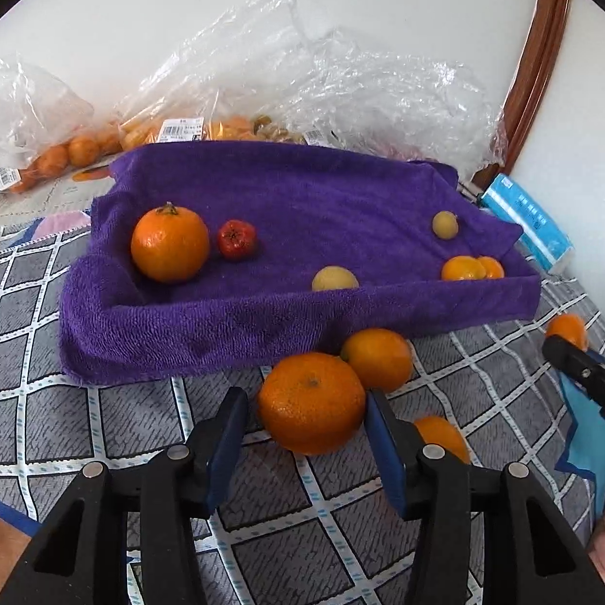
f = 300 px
0.01 metres of clearance, enough for the red fruit? (yes/no) Answer: No
How far off is the red fruit near (x=237, y=238) from the loose orange near (x=310, y=401)? Answer in a sentence. Answer: Measured point to point, the loose orange and the red fruit are 0.104 metres apart.
which of the red fruit and the loose orange does the camera see from farther away
Answer in a sentence. Answer: Comparing the red fruit with the loose orange, the object at greater depth is the red fruit.
